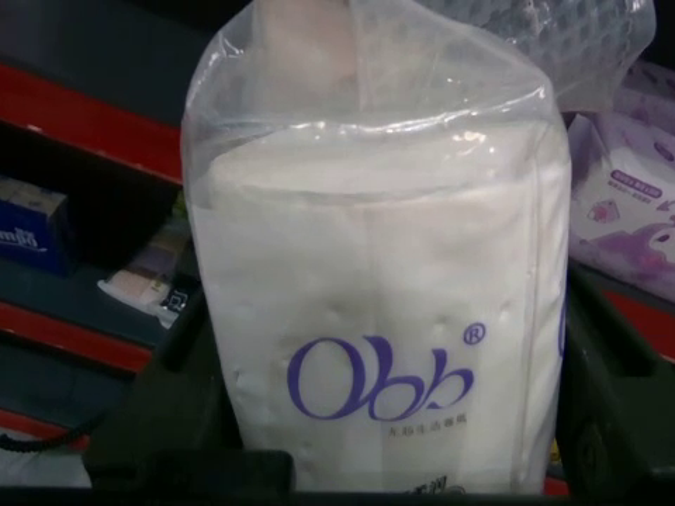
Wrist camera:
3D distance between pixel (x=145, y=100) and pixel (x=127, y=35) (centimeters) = 7.8
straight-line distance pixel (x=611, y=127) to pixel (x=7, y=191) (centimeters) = 66.0
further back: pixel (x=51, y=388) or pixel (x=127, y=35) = pixel (x=51, y=388)
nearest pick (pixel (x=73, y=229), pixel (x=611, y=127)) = pixel (x=611, y=127)
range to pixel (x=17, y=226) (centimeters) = 59.9
